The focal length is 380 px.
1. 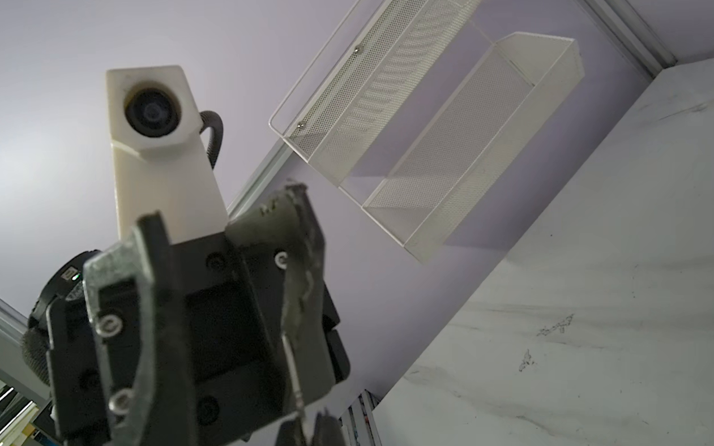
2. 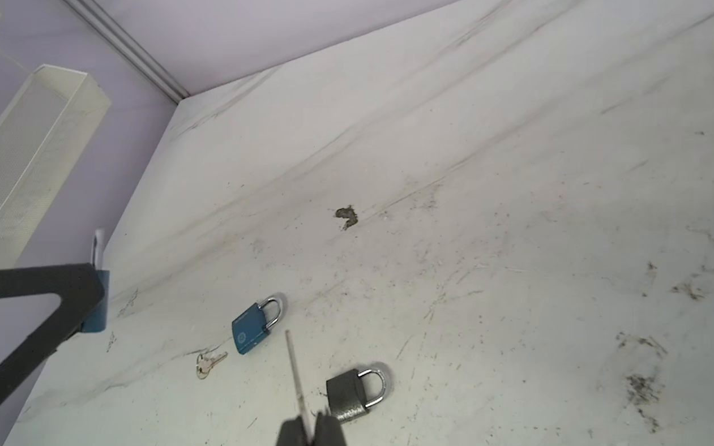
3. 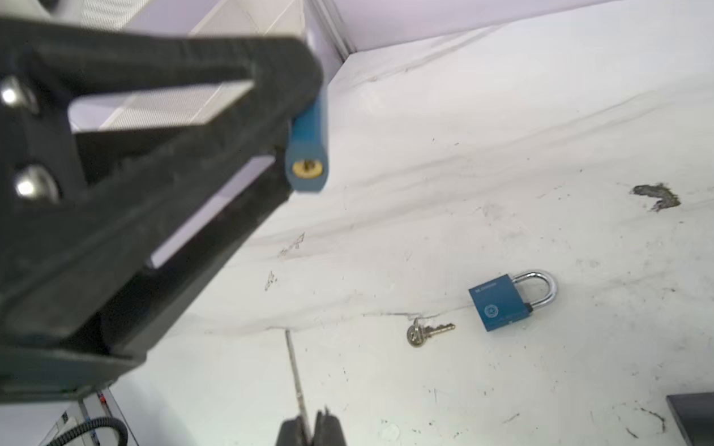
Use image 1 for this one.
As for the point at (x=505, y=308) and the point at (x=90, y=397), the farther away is the point at (x=505, y=308).
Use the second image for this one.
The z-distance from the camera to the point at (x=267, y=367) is 36.0 centimeters.
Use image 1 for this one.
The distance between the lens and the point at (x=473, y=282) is 71.5 centimeters.
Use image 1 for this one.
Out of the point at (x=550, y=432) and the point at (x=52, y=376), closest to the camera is the point at (x=52, y=376).
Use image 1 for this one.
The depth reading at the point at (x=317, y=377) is 11.3 centimeters.
